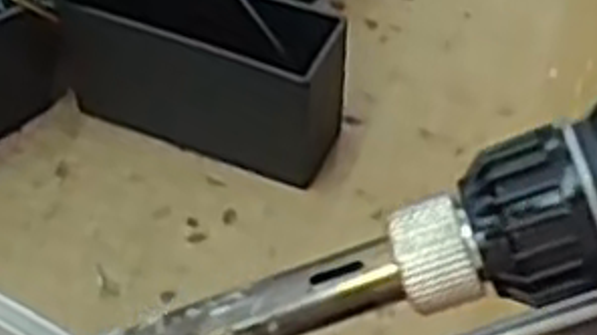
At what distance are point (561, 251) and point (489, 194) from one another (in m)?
0.01

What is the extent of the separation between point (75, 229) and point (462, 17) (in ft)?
0.30

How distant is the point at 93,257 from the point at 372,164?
2.12 inches

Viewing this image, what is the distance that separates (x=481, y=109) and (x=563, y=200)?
11.1 cm

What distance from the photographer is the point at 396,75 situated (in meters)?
0.25

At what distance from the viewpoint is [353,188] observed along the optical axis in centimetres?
23.2

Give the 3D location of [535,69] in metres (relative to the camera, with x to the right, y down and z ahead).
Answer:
(0.046, -0.019, 0.249)

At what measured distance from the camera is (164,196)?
0.23 m

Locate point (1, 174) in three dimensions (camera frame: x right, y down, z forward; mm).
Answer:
(-55, 1, 236)

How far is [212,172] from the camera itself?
0.23 meters

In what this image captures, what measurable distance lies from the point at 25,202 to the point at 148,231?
2.4 cm

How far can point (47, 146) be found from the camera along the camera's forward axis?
23.9 centimetres

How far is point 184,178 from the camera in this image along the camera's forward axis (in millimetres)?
234

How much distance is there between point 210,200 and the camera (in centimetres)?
23.1

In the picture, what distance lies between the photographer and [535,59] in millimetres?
251

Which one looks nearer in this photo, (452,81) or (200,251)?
(200,251)

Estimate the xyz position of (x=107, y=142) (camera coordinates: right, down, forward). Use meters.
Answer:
(-0.036, -0.005, 0.240)

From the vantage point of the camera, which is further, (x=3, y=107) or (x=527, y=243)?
(x=3, y=107)

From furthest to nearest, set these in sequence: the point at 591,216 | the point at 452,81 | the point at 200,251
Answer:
the point at 452,81
the point at 200,251
the point at 591,216

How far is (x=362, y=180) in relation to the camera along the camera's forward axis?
233 mm

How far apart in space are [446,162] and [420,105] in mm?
14

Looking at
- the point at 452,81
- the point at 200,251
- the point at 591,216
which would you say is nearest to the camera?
the point at 591,216
